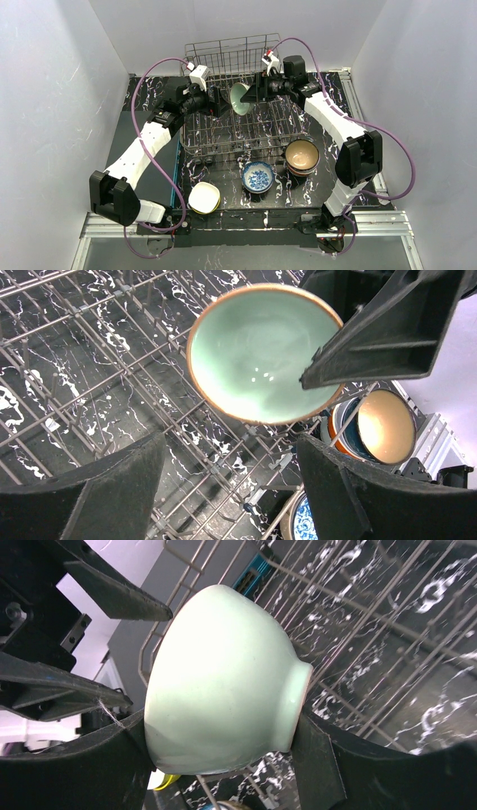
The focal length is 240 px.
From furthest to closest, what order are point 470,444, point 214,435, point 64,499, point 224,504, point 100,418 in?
point 470,444 → point 214,435 → point 224,504 → point 100,418 → point 64,499

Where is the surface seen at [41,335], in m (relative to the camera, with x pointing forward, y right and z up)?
(0.357, -0.285, 0.107)

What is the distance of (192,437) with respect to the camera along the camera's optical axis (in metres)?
0.40

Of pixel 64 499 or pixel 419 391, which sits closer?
pixel 64 499

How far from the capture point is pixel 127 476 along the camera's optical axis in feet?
0.32

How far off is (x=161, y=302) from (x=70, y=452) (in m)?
0.30

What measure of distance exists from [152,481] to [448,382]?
77.2cm

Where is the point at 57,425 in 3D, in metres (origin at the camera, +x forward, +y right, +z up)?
(0.331, -0.243, -0.025)

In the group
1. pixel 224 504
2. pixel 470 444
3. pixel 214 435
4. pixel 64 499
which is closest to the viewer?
pixel 64 499

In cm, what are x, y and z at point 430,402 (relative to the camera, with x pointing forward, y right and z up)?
(67.2, 54.9, 1.2)

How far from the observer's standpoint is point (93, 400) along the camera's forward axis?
357 mm

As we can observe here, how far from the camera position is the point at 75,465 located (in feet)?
1.07

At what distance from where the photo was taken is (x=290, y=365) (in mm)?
191

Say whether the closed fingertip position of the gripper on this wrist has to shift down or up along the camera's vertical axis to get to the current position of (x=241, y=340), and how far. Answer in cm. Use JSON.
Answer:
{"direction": "up", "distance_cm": 6.9}

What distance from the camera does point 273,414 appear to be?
0.698 ft

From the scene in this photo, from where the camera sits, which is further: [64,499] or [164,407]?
[164,407]

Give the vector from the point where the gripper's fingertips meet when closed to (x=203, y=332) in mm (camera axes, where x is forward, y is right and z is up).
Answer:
(24, -19, 71)

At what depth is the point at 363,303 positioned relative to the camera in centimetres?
20.1

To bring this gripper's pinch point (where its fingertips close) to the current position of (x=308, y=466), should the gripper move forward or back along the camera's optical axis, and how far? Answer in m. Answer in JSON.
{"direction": "back", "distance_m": 0.024}

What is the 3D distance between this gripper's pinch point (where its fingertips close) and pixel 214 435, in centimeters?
26.7

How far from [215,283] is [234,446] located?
0.35m

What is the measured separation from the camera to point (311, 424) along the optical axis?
1.630 feet

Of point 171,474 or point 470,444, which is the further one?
point 470,444

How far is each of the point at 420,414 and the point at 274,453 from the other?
0.52 m

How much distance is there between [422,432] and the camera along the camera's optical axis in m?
0.64

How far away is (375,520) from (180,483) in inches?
13.25

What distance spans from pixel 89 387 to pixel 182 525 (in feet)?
0.81
